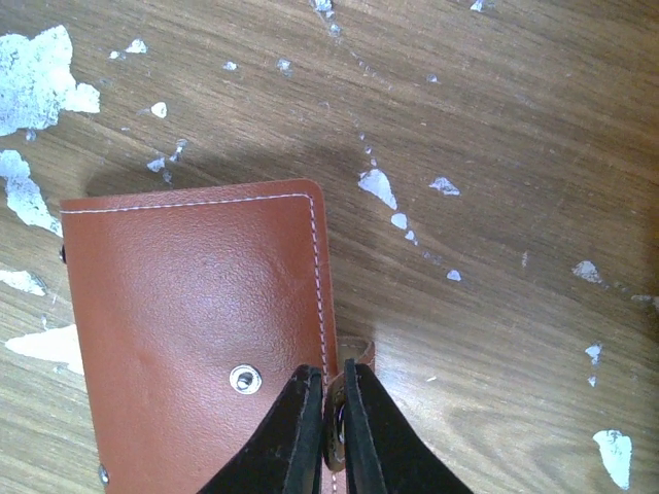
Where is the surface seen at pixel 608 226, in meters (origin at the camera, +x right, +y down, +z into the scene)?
(0.080, -0.006, 0.115)

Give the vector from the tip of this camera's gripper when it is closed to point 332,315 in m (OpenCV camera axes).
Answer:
(0.000, -0.016, 0.009)

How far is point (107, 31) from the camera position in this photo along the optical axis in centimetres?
11.4

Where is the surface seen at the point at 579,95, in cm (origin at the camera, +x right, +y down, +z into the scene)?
(6.7, -4.2, 10.8)

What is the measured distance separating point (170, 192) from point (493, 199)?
0.088 m

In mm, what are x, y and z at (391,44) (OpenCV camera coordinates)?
(17, -56, 109)

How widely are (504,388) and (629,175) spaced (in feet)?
0.238

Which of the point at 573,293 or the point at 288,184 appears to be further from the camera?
the point at 573,293

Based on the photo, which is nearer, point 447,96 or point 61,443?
point 447,96

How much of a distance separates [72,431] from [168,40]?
13.5cm

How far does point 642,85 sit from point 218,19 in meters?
0.117

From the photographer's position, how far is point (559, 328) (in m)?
0.122

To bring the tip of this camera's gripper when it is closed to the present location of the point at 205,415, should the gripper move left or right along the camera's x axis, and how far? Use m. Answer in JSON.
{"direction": "left", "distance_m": 0.036}

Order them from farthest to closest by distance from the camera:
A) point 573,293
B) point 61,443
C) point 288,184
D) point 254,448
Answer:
point 61,443
point 573,293
point 288,184
point 254,448

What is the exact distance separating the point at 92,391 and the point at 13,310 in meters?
0.043

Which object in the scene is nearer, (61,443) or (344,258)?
(344,258)

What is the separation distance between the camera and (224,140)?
0.118 m

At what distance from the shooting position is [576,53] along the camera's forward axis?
10.7cm

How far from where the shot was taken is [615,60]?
0.106m

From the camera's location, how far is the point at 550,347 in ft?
0.403

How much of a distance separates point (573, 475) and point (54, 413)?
178 millimetres

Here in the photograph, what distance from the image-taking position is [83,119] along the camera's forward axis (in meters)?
0.119

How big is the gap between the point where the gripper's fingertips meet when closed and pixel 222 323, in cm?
3.4

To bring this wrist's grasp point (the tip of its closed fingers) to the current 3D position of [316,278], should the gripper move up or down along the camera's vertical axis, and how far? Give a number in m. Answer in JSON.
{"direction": "up", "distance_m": 0.025}

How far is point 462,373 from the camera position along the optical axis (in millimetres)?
127

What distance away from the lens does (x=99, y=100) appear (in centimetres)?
11.8

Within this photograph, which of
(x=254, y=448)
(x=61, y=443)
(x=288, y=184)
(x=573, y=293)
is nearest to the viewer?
(x=254, y=448)
